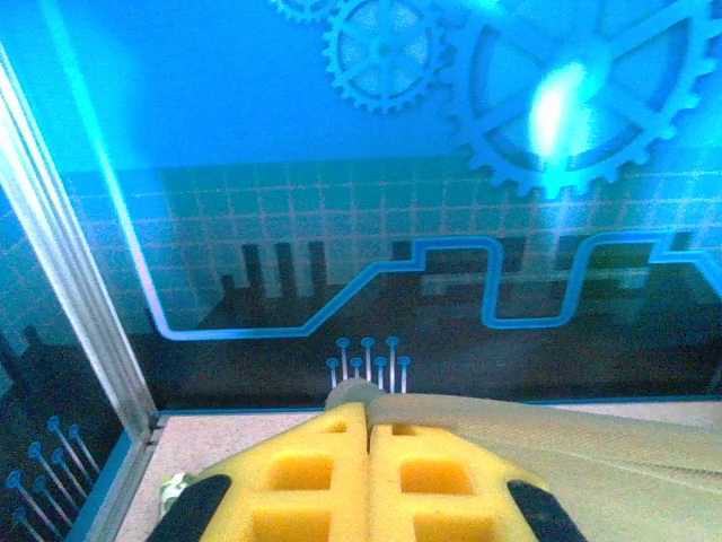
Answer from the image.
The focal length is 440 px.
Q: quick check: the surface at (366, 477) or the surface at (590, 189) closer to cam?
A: surface at (366, 477)
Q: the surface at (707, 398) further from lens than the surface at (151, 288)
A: yes
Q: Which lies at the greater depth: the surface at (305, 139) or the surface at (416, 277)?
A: surface at (416, 277)
